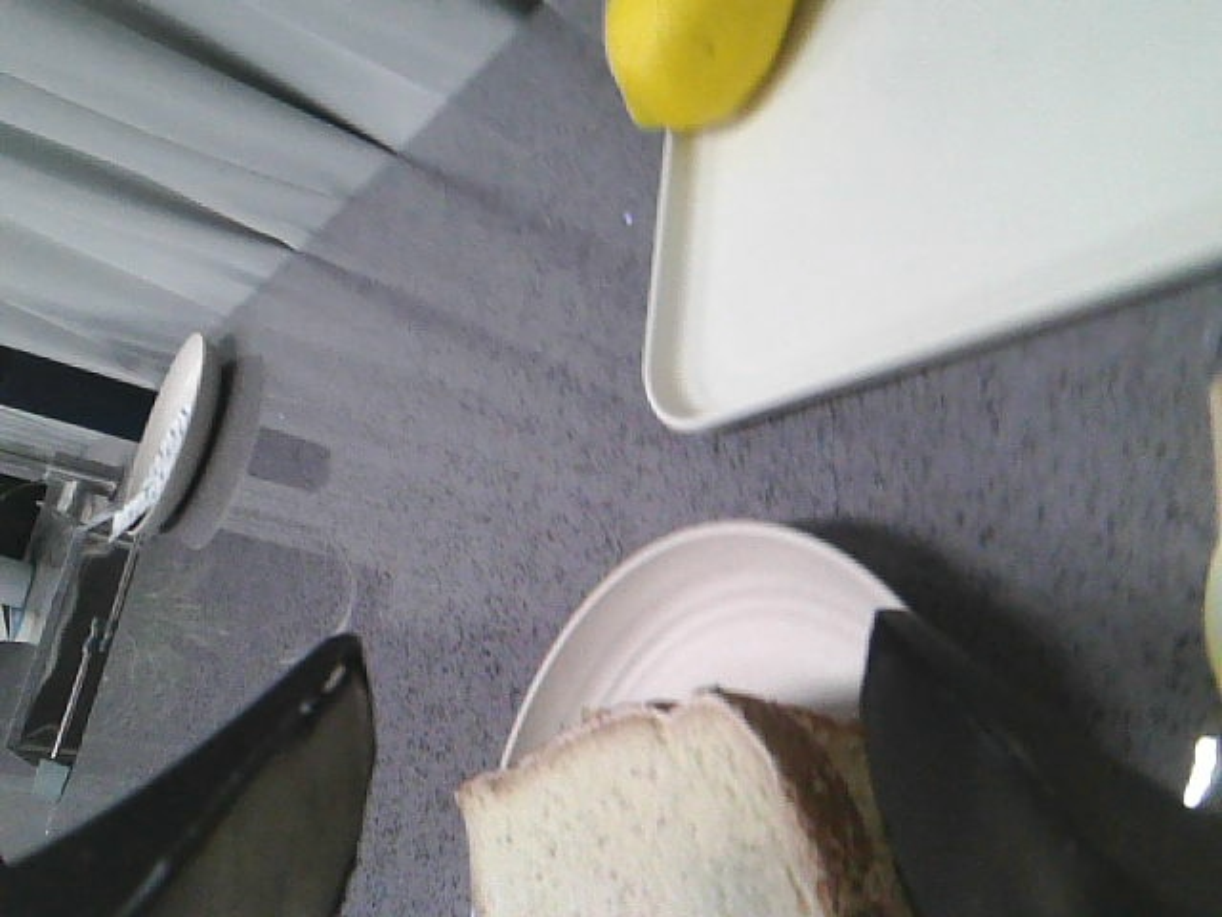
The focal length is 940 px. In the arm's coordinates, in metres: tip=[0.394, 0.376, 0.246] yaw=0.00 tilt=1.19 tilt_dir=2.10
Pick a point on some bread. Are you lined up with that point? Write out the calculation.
Bread: at (718, 803)
Spot straight below the gripper: (1152, 814)
Gap right in the image ≈ -0.059 m
Gap up in the image ≈ 0.005 m
Image right, in the arm's axes = (cos(yaw), sin(yaw)) = (cos(0.00), sin(0.00)) = (1.000, 0.000)
Image up, in the arm's axes = (-sin(yaw), cos(yaw)) = (0.000, 1.000)
Move = gap right × image right + gap up × image up = -0.059 × (1.000, 0.000) + 0.005 × (0.000, 1.000) = (-0.059, 0.005) m
Target = tip + move = (0.394, 0.376) + (-0.059, 0.005) = (0.335, 0.381) m
Length of the move = √((-0.059)² + 0.005²) = 0.059 m
Lined up (within 0.02 m)? 0.059 ≥ 0.02, so no
